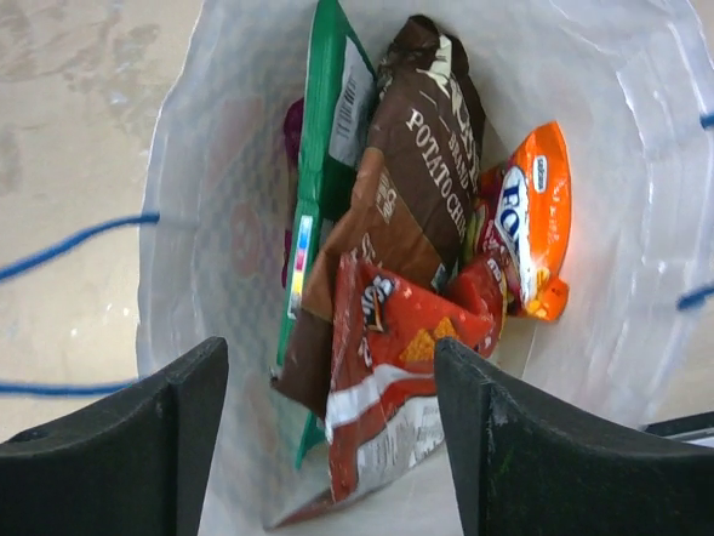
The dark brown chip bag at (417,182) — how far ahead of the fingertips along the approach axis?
Still 0.160 m.
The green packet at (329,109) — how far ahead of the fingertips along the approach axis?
Still 0.153 m.
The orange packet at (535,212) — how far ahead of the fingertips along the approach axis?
Still 0.161 m.
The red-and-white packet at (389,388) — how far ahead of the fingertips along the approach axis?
Still 0.058 m.
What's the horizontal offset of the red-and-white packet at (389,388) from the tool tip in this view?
That's 0.035 m right.
